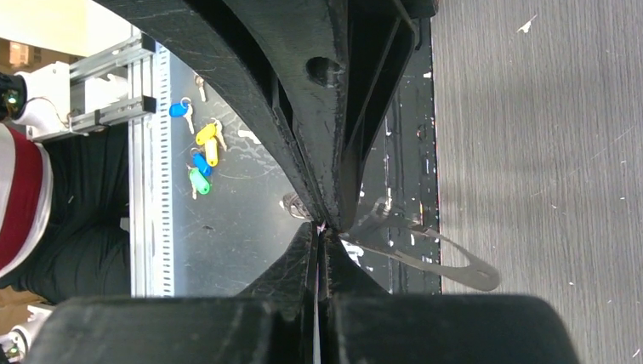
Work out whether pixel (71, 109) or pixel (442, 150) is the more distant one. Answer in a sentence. Out of pixel (71, 109) and pixel (442, 150), the one further from the camera is pixel (71, 109).
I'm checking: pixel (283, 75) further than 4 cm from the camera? Yes
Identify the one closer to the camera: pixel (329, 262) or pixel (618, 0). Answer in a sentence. Between pixel (329, 262) and pixel (618, 0), the one more in the foreground is pixel (329, 262).
